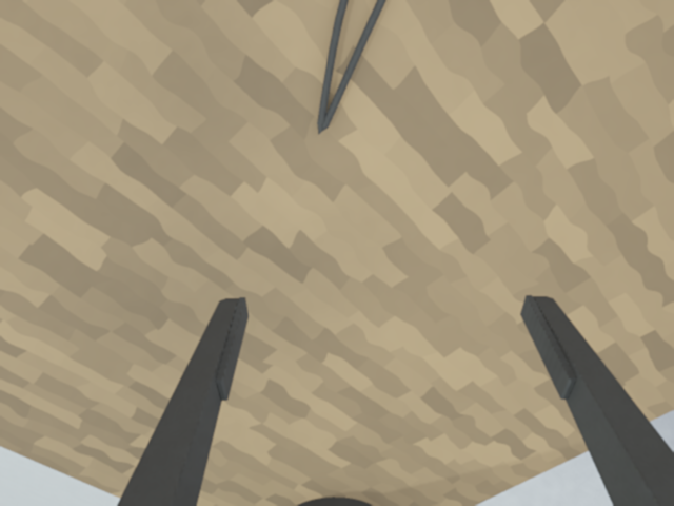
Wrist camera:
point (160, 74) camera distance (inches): 7
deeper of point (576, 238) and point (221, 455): point (221, 455)
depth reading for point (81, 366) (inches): 11
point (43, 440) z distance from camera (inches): 12
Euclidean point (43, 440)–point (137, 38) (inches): 11
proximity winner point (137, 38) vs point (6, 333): point (137, 38)
